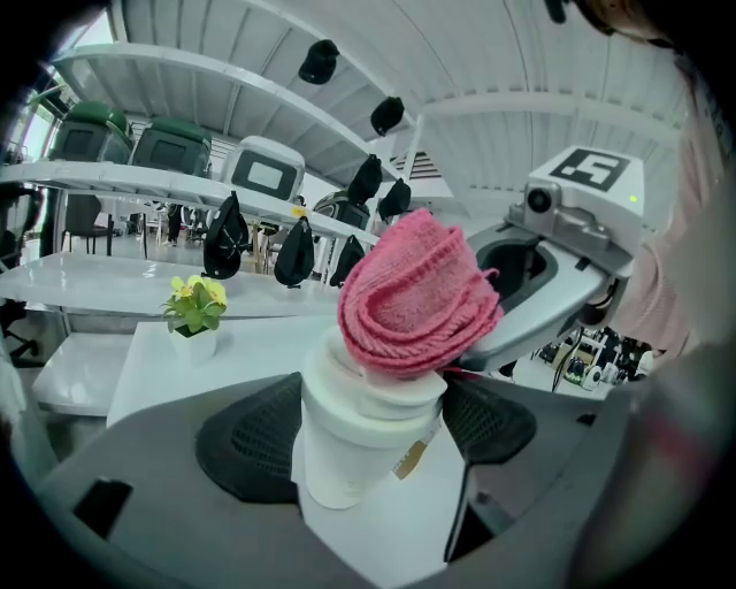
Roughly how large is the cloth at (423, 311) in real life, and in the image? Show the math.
Actual size ≈ 5.4 cm
Edge pixels: (371, 251), (460, 354)
Size in the image = √((460 - 371)² + (354 - 251)²) = 136 px
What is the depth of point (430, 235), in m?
0.065
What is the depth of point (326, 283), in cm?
144.4
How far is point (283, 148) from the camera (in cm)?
53.6
